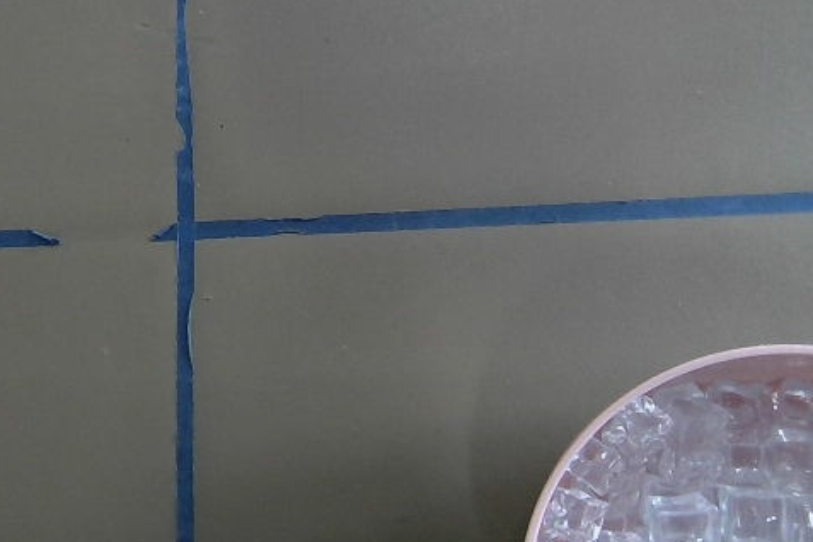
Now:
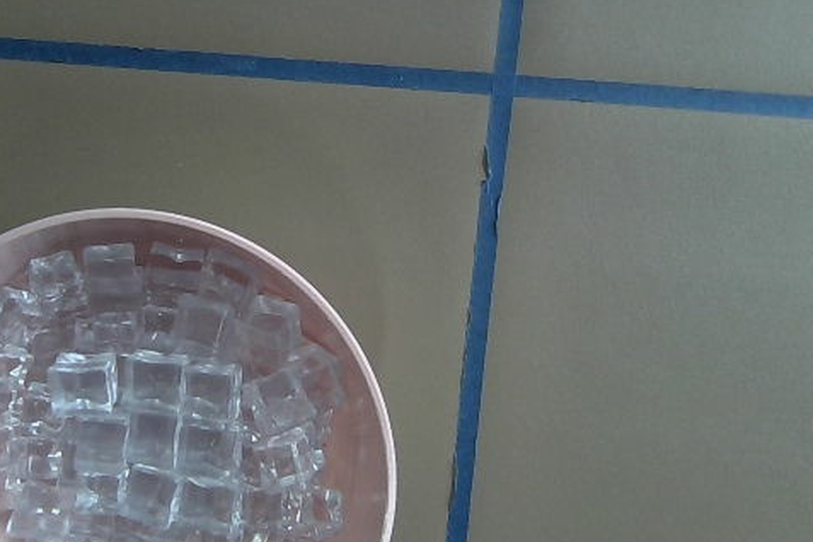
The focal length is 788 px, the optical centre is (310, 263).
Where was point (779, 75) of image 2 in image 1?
out of view
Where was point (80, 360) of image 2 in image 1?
[668, 502]
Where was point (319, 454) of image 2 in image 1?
out of view
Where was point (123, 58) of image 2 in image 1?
[611, 212]
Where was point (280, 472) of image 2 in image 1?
out of view
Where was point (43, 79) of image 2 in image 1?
[535, 239]
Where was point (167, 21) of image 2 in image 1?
[650, 174]
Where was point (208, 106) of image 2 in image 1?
[701, 246]
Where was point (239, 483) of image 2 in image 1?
out of view
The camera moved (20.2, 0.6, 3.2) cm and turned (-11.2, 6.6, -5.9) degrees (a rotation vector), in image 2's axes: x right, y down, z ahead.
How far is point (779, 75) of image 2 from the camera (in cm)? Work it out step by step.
In image 1: out of view, so can't triangulate
Depth ≈ 36.4 cm
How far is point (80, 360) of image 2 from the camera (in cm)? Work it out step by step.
In image 1: (668, 502)
Lens distortion: small
Without the rotation = (668, 502) rotated by (11.2, -6.6, 5.9) degrees = (535, 363)
Disparity in x = 535 − 80 = 455 px
Pixels from centre = 535 − 310 = 225 px
Depth = (focal length × move right − pixels from centre × move ahead) ÷ disparity = (788 × 20.2 − 225 × 3.2) ÷ 455 = (15917.6 − 720) ÷ 455 = 15197.6 ÷ 455 = 33.4 cm
